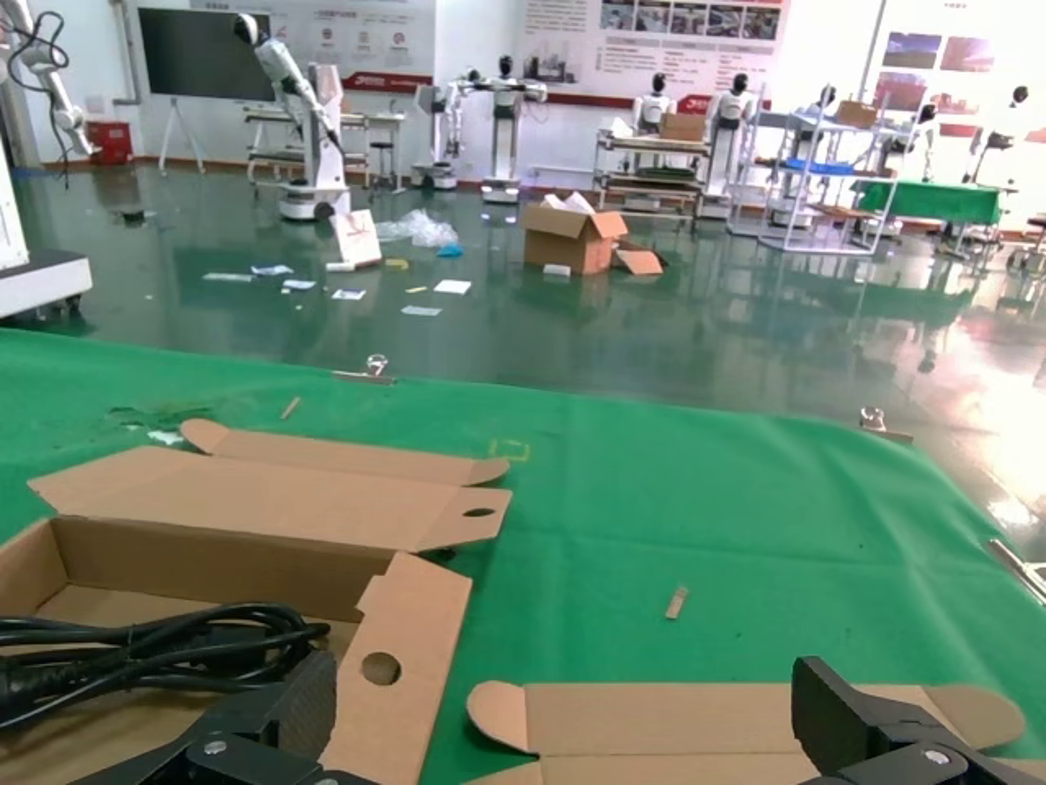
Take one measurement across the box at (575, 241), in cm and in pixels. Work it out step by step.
Physical size ≈ 58.5 cm
Edge pixels: (525, 236), (611, 245)
Size in the image = √((611 - 525)² + (245 - 236)²) = 86 px
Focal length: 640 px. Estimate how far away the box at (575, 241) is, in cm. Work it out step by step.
Distance from the camera = focal length · physical size / size in the image = 640 · 58.5 / 86 = 435.3 cm
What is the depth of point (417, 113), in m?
6.092
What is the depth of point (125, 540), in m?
0.403
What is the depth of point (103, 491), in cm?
44.3
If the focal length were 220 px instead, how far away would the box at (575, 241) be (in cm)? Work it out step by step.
Distance from the camera = focal length · physical size / size in the image = 220 · 58.5 / 86 = 149.7 cm
